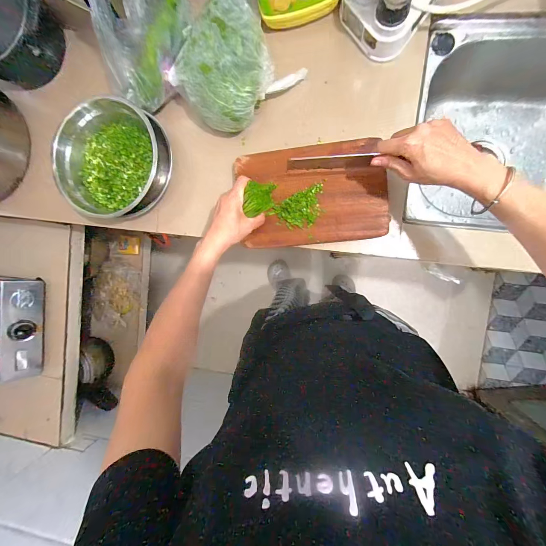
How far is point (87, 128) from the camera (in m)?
0.50
